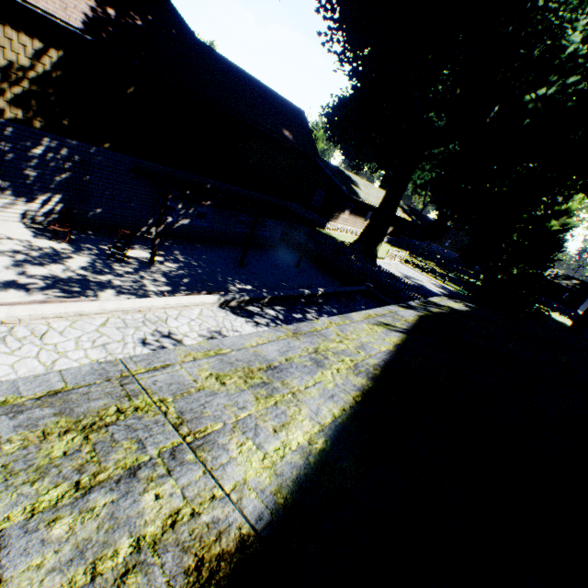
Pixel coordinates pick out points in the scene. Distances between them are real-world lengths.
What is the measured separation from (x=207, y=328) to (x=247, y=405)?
6426mm

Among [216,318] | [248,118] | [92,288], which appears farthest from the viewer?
[248,118]

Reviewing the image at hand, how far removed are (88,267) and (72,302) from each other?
4621 mm

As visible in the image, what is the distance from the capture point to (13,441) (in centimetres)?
141

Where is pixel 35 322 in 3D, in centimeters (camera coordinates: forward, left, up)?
(601, 528, -59)

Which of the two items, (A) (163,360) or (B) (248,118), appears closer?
(A) (163,360)

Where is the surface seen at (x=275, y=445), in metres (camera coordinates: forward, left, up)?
(1.78, 0.11, -0.91)

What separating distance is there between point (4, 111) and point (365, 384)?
1395cm

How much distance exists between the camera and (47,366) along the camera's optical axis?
5.29 metres

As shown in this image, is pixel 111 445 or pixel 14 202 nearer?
pixel 111 445

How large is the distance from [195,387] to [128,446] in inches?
24.4

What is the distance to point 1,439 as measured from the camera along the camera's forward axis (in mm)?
1407

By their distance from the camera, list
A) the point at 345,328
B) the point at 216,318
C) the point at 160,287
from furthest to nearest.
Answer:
1. the point at 160,287
2. the point at 216,318
3. the point at 345,328

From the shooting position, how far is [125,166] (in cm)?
1269

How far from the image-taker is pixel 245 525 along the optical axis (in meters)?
1.29

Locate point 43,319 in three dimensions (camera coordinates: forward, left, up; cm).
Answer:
(608, 518, -52)

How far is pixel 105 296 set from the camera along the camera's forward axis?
9328 mm

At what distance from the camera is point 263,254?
1966 cm

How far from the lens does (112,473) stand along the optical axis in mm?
1377

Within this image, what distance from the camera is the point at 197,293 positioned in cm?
956

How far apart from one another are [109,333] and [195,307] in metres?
2.50

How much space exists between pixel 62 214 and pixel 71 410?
12.7 meters

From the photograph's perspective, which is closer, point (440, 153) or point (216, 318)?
point (216, 318)
